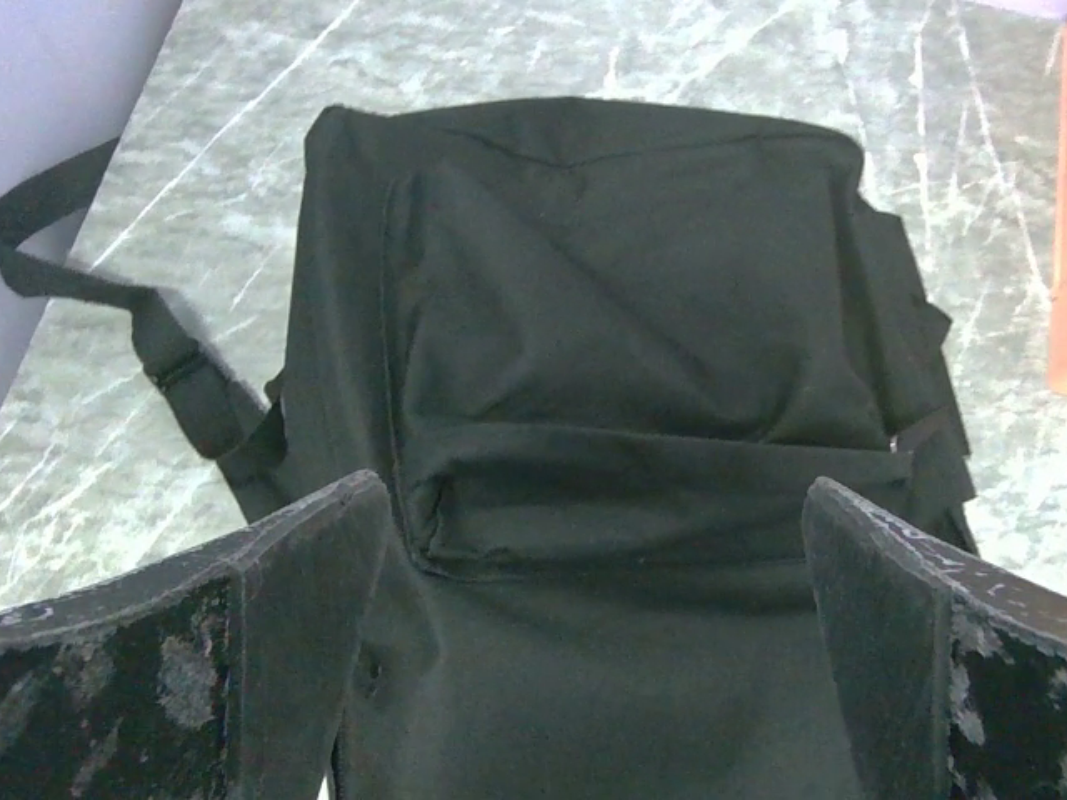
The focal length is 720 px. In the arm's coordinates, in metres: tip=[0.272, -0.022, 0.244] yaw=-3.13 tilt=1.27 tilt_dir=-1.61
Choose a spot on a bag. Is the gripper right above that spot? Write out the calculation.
Bag: at (657, 324)
Where the gripper would land: (555, 581)
Offset right in the image: about 0.040 m
Offset up in the image: about 0.112 m
Image right, in the arm's axes = (cos(yaw), sin(yaw)) = (cos(-3.13), sin(-3.13)) = (-1.000, -0.012)
Image up, in the arm's axes = (-sin(yaw), cos(yaw)) = (0.012, -1.000)
Move = offset right * image right + offset up * image up = 0.040 * (-1.000, -0.012) + 0.112 * (0.012, -1.000) = (-0.039, -0.112) m
Target = tip + move = (0.272, -0.022) + (-0.039, -0.112) = (0.233, -0.134) m
Length of the move = sqrt((-0.039)^2 + (-0.112)^2) = 0.119 m
Lined up (within 0.02 m)? 0.119 >= 0.02, so no
